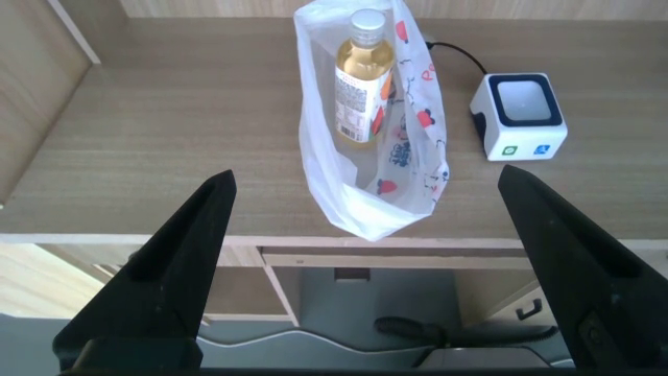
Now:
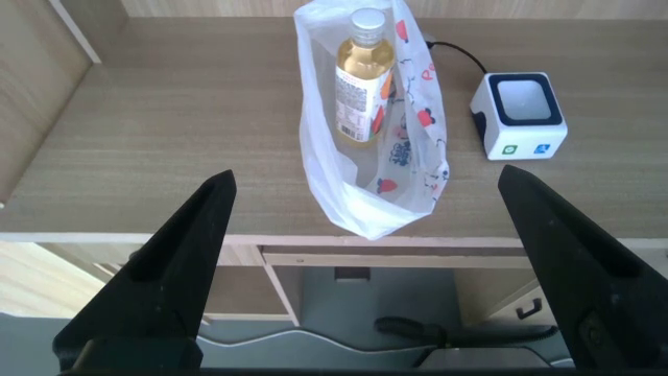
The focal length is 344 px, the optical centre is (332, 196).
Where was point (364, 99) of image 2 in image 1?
[364, 100]
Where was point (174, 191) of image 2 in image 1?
[174, 192]
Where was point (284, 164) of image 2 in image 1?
[284, 165]
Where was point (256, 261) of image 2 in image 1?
[255, 262]
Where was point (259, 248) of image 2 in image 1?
[258, 249]
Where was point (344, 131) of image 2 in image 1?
[344, 131]
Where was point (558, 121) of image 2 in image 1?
[558, 122]
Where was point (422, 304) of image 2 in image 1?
[421, 304]
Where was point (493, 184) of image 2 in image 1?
[493, 185]
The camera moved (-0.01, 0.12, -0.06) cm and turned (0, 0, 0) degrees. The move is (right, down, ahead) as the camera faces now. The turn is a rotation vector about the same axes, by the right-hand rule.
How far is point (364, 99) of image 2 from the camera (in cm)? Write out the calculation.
In image 1: (364, 100)
Lens distortion: small
Without the rotation = (364, 100) rotated by (0, 0, 0) degrees = (364, 100)
Disparity in y = 100 - 99 = 1 px, too small to triangulate
Depth ≈ 41.8 cm
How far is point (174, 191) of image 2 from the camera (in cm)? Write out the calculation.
In image 1: (174, 192)
Lens distortion: small
Without the rotation = (174, 192) rotated by (0, 0, 0) degrees = (174, 192)
Disparity in y = 192 - 191 = 1 px, too small to triangulate
Depth ≈ 45.9 cm
